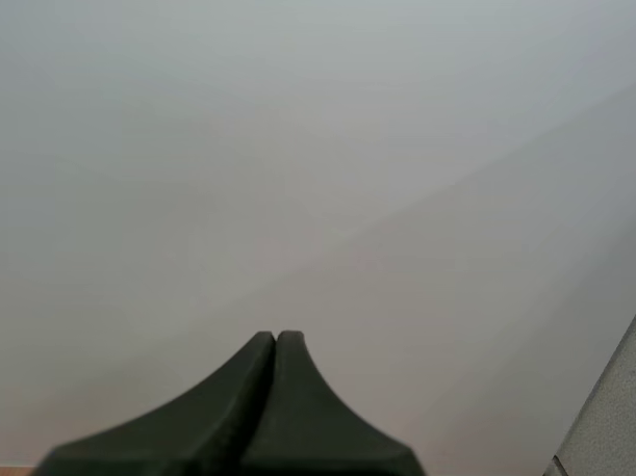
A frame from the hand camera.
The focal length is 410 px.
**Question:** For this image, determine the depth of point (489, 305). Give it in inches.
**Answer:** 17.2 inches

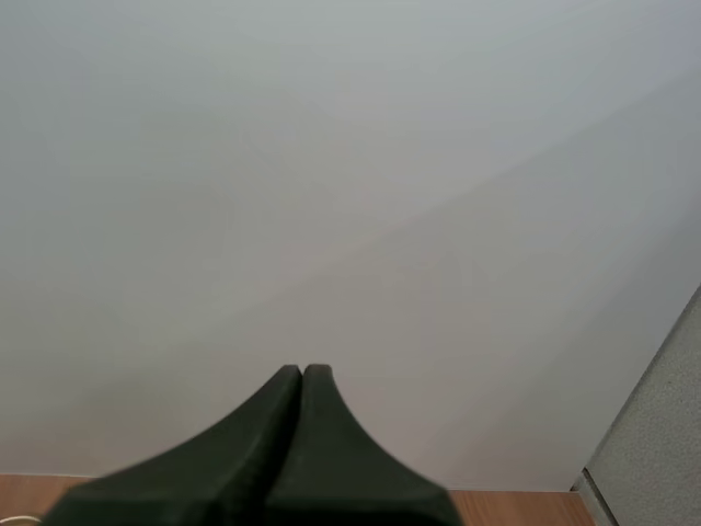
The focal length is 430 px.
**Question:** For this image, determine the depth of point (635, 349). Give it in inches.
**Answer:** 18.8 inches

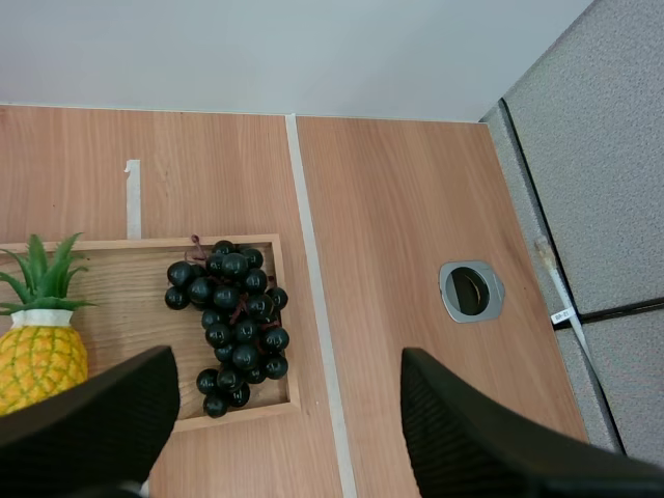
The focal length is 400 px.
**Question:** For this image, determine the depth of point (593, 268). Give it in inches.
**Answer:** 16.1 inches

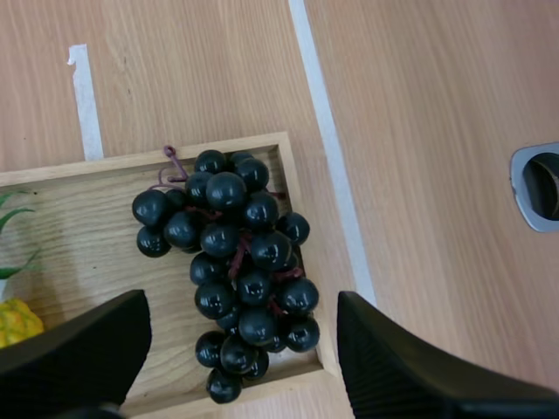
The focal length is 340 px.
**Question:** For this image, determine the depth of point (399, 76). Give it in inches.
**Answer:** 10.4 inches

